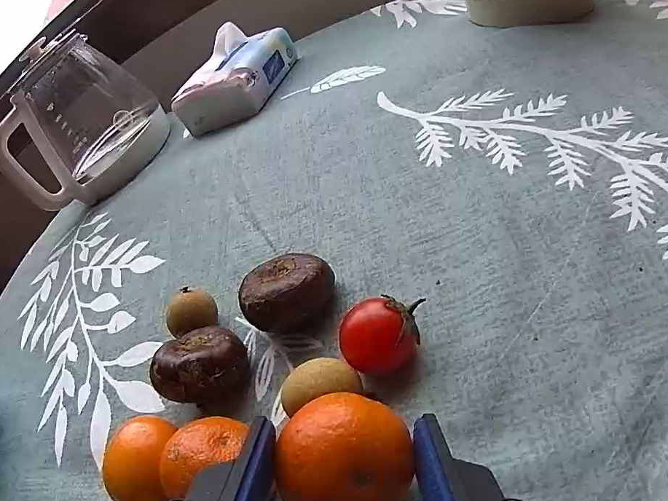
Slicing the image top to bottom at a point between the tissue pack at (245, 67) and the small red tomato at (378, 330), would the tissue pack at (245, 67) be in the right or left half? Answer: Left.
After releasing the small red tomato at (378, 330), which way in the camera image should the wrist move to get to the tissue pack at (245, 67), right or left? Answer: Left.
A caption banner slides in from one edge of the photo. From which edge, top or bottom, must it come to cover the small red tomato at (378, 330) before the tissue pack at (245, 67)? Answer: Bottom.
